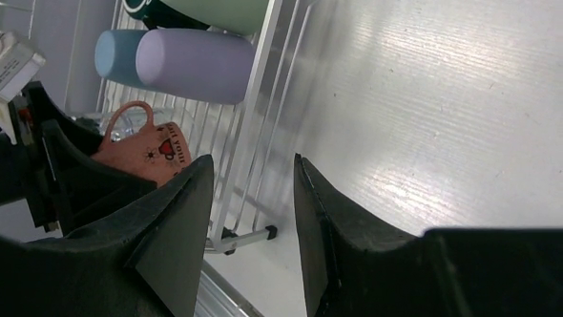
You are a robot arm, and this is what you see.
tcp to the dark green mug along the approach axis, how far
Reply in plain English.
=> I'd say 263 mm.
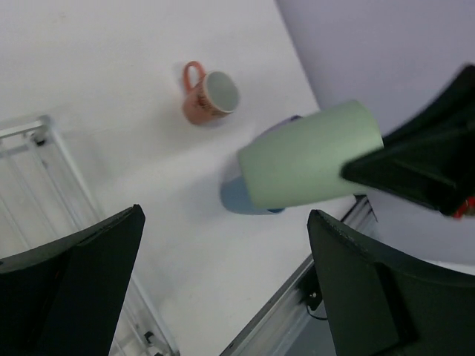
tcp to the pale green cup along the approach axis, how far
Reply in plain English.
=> I'd say 66 mm.
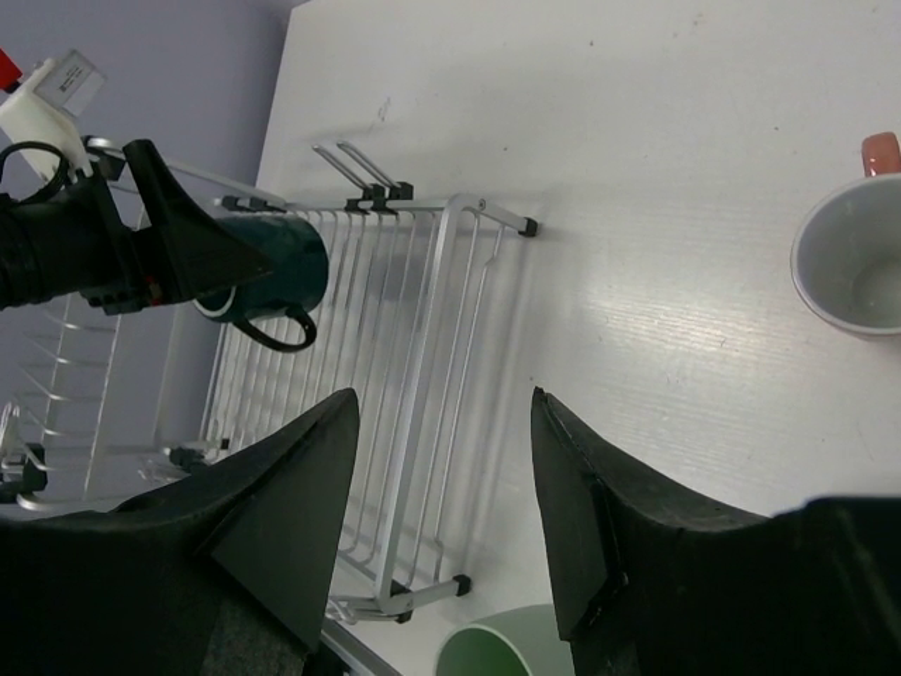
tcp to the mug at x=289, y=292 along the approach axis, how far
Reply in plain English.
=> I'd say 231 mm.
